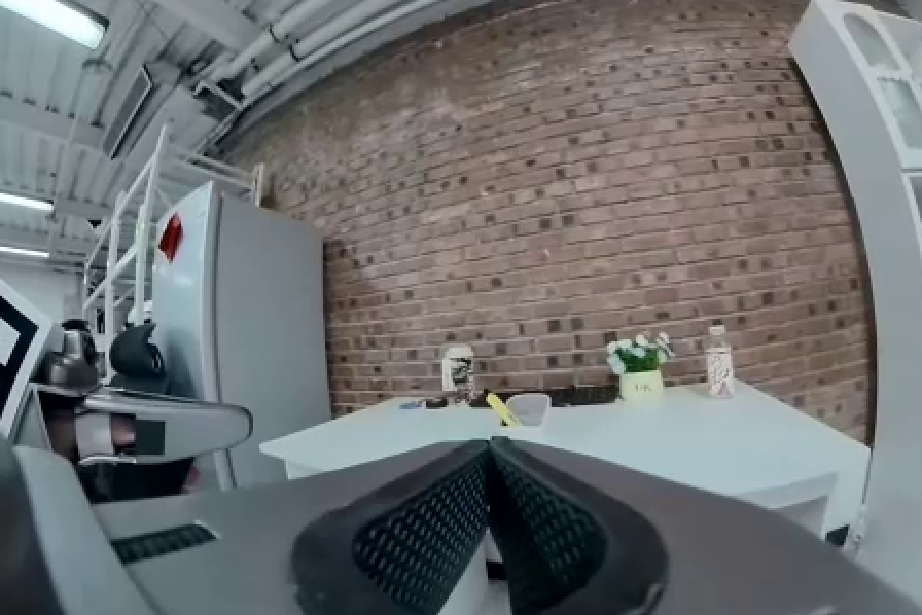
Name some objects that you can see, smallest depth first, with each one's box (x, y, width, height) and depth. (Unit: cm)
- clear glass bottle: [706, 323, 29, 76], 63.4 cm
- clear plastic bowl: [506, 393, 46, 35], 64.3 cm
- white flower pot: [619, 368, 46, 35], 76.2 cm
- white refrigerator: [152, 183, 179, 307], 85.0 cm

